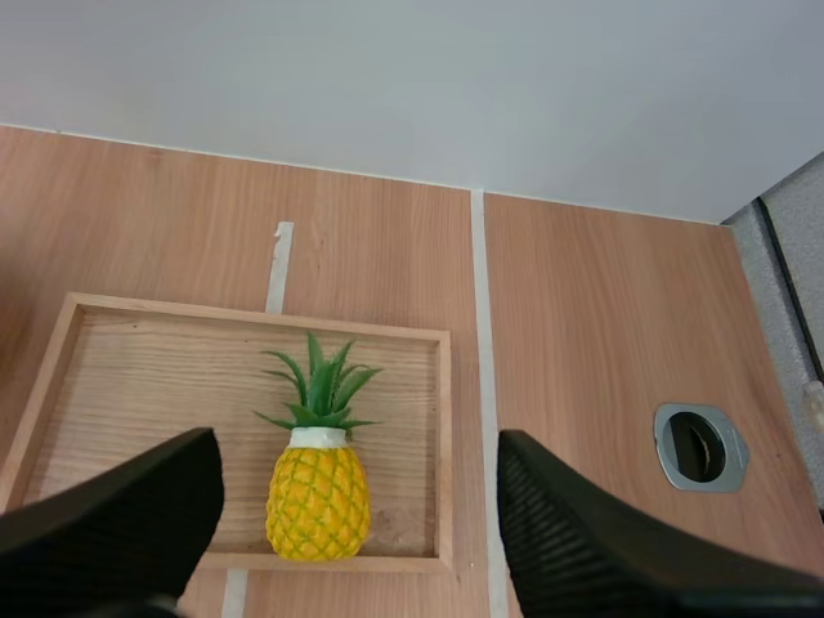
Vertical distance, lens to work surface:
35.3 cm.
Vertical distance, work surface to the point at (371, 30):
14.6 cm.
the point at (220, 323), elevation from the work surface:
1.6 cm.
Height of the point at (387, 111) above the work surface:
8.1 cm.
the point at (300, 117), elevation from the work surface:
6.0 cm.
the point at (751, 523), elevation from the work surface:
0.0 cm.
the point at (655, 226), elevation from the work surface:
0.0 cm.
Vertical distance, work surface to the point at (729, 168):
7.7 cm.
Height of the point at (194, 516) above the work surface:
23.8 cm.
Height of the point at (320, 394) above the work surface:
6.1 cm.
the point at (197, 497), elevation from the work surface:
23.8 cm.
